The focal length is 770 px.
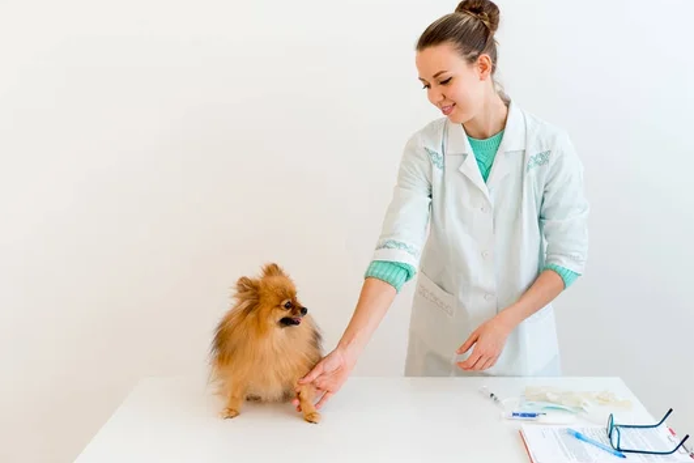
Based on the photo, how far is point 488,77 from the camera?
2.03 meters

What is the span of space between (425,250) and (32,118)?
57.6 inches

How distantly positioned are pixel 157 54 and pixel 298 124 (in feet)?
1.76

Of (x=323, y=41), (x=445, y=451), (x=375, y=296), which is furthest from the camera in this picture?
(x=323, y=41)

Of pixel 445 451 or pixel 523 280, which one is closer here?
pixel 445 451

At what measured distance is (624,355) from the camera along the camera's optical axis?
2.89 m

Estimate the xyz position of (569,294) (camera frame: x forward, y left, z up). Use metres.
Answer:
(2.85, -0.82, -0.23)

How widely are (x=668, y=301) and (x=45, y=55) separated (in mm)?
2392

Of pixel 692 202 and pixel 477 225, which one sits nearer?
pixel 477 225

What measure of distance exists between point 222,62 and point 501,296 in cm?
128

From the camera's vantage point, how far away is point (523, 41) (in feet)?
8.79

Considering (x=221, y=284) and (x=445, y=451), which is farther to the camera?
(x=221, y=284)

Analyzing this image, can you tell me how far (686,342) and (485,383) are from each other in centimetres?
131

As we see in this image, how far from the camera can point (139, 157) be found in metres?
2.73

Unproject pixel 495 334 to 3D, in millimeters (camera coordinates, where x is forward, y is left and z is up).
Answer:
(1922, -372, -256)

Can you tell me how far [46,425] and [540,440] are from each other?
2054 mm

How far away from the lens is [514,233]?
81.1 inches

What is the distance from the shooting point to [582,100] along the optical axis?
2.71m

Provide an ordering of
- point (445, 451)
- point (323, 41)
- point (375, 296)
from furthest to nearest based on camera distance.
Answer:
point (323, 41) → point (375, 296) → point (445, 451)

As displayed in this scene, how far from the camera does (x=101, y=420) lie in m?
2.93

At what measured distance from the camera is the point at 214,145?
2730 mm

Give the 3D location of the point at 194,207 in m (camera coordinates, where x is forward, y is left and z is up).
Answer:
(2.77, 0.55, 0.09)

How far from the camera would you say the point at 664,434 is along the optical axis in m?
1.65
